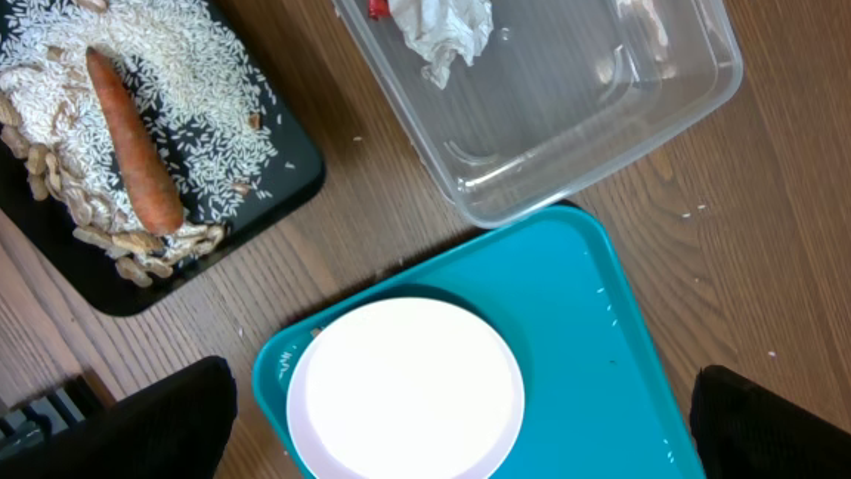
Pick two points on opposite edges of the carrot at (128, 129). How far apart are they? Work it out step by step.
Actual size ≈ 12.5 cm
Opposite edges: (100, 53), (168, 234)
Size in pixels = √((168 - 100)² + (234 - 53)²) = 193 px
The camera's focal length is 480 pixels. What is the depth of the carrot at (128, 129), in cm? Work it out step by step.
Depth = focal length × actual size / size in pixels = 480 × 12.5 / 193 = 31.1 cm
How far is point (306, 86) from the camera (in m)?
0.342
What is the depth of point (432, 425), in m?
0.390
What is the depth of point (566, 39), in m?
0.359
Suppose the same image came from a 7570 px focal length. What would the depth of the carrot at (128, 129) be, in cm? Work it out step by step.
Depth = focal length × actual size / size in pixels = 7570 × 12.5 / 193 = 490.3 cm
